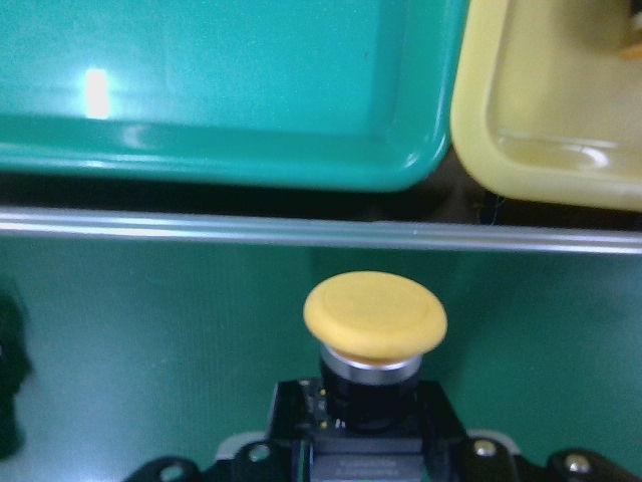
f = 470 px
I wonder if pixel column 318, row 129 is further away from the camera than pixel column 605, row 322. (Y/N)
Y
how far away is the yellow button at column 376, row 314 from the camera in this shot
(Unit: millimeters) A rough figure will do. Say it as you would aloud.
one hundred thirty-five millimetres
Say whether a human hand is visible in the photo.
No, it isn't.
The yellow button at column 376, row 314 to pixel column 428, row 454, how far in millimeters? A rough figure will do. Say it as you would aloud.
forty-three millimetres
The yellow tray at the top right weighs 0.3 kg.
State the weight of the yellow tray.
The yellow tray weighs 0.3 kg.
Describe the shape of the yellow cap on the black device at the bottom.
Round, like a disc.
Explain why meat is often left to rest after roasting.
Resting helps the meat hold on to its juices when it is cut.
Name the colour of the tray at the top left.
Teal green.
